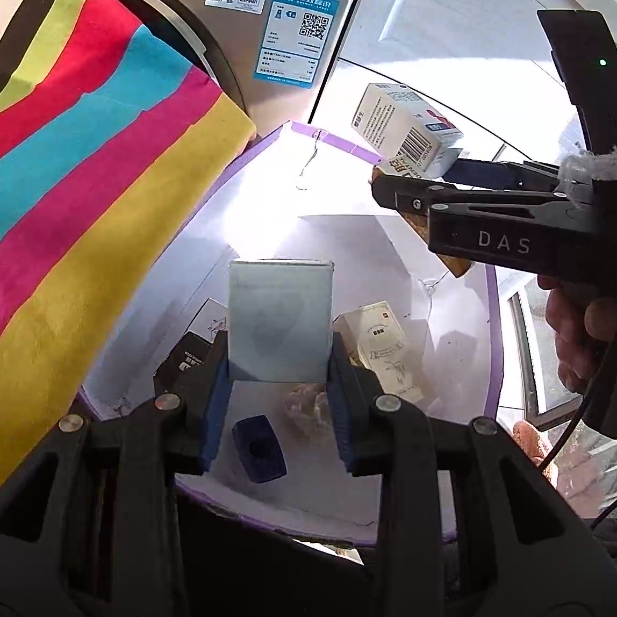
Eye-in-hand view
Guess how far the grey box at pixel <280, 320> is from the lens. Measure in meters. 0.106 meters
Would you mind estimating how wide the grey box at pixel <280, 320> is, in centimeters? 3.4 centimeters
